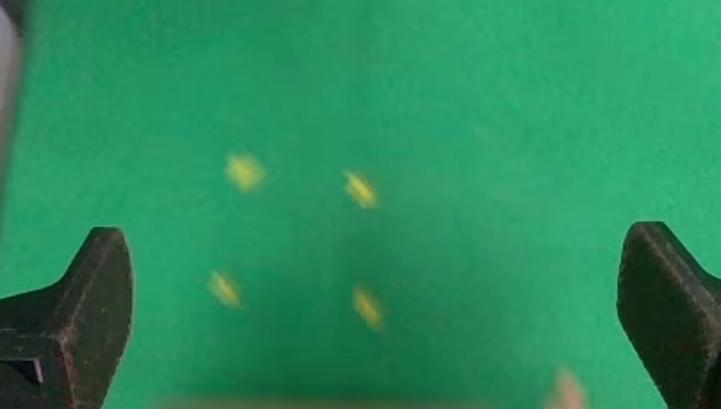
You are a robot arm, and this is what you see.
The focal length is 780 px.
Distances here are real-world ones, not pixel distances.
how far apart the point at <54, 381> and the point at <140, 168> -> Approx. 28.4 centimetres
What's the range from the camera to the point at <714, 134>? -> Approx. 40.6 centimetres
What is the true 3D distance from the point at <150, 313> to the point at <714, 134>? -> Approx. 29.9 centimetres
Give me the range from the camera to the point at <343, 41>. -> Approx. 39.6 centimetres
How far is the point at <54, 381> from where the picture was taken? -> Approx. 10.7 centimetres
does the camera sit more than 30 centimetres from the point at <504, 140> -> Yes
Give me the depth of the point at <275, 209>. -> Approx. 38.3 centimetres
